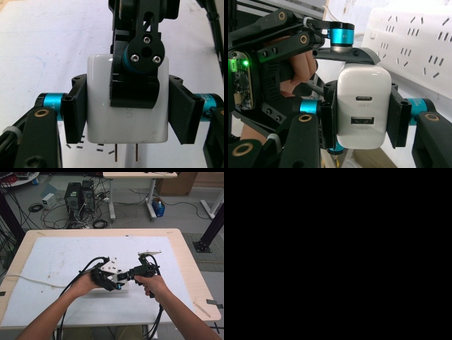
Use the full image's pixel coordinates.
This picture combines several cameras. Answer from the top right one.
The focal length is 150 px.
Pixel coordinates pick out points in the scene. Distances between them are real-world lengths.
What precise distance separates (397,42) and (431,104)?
5.62 inches

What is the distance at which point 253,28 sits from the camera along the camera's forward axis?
11.3cm

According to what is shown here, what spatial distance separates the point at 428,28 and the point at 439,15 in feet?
0.05

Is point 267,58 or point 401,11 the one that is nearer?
point 267,58

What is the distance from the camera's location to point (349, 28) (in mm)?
91

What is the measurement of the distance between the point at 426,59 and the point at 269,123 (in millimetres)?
173

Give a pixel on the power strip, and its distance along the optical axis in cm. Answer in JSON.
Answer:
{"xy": [441, 45], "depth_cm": 15.5}

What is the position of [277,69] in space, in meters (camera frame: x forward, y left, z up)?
(0.137, 0.056, 0.013)

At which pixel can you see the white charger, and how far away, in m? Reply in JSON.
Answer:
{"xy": [363, 105], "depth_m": 0.084}

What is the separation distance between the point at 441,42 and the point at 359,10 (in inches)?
9.39

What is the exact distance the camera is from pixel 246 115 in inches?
5.23

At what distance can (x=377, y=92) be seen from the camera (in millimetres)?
82

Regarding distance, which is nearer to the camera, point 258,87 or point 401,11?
point 258,87

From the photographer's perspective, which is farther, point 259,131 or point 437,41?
point 437,41

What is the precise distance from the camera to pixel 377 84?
0.09m

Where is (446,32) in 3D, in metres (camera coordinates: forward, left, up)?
(0.151, -0.108, 0.052)

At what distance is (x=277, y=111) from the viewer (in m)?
0.12

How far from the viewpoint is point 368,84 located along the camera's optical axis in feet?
0.28

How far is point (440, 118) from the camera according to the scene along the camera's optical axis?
0.222ft
